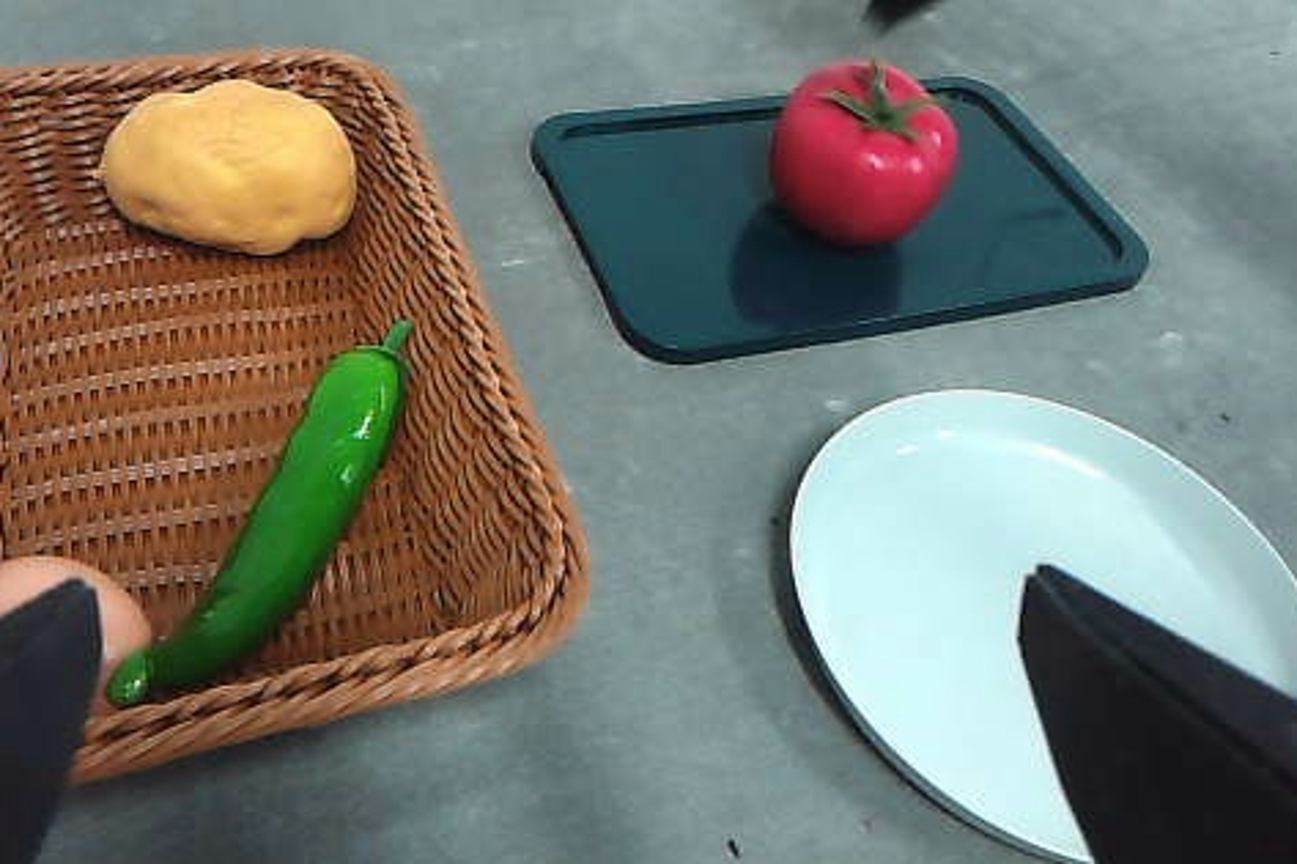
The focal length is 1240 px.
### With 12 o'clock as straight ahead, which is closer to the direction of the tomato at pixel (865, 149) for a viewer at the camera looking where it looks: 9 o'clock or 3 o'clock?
3 o'clock

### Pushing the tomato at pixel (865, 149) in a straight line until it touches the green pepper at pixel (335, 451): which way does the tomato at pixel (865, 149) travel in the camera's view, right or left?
left

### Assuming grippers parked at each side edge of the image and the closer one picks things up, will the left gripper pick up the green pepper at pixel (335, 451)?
yes

